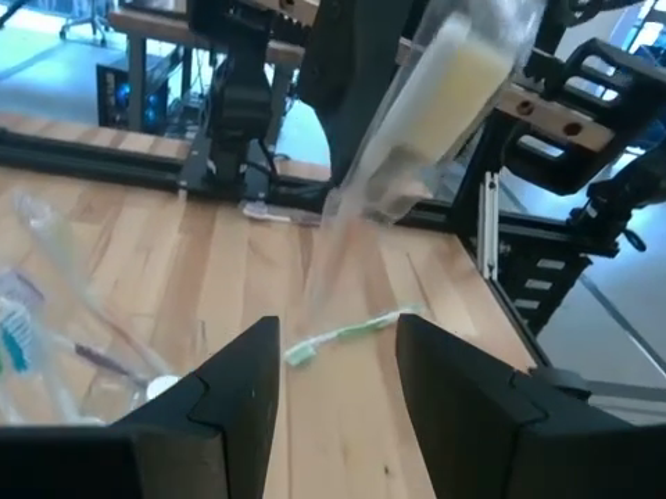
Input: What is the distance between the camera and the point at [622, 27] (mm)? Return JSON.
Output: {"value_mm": 3767}
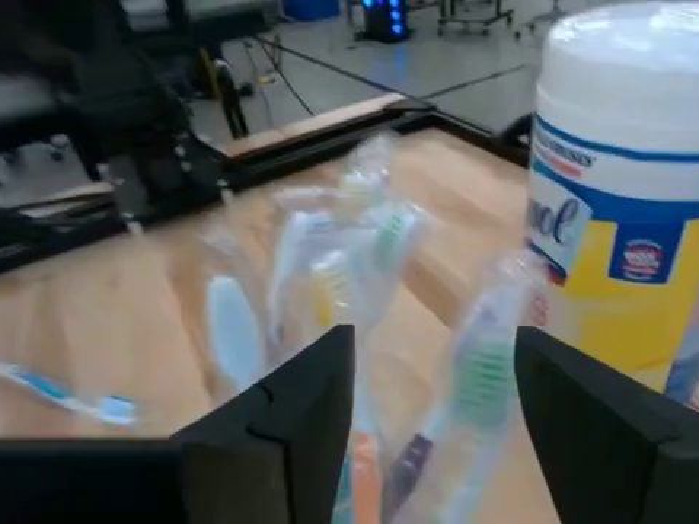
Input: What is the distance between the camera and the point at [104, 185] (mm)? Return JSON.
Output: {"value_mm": 669}
